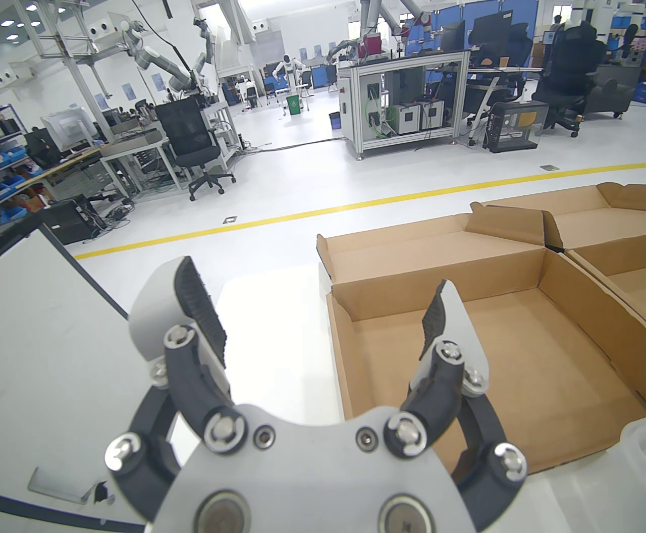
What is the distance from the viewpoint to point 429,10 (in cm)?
235.3

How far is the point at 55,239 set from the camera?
0.41 meters

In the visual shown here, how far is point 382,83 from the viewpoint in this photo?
9.205ft

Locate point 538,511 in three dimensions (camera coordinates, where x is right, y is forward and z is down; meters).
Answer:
(0.192, 0.175, 0.207)

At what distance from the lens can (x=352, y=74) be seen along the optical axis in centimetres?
240.1

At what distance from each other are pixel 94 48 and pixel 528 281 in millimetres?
5339

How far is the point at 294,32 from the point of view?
4888 mm

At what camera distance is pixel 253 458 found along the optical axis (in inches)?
2.12

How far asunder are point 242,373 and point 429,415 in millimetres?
325

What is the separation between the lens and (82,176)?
113.32 inches

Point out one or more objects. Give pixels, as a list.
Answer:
- slanted white panel [50,343]

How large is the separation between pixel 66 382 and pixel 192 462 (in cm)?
52.7

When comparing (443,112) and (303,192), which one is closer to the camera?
(303,192)

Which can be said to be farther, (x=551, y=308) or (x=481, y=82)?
(x=481, y=82)

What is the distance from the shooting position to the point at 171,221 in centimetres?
250.5

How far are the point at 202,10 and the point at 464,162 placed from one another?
4.27 meters

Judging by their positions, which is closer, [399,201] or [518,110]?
[399,201]

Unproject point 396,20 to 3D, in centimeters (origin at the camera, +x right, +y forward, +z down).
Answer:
(102.4, 282.0, -314.5)
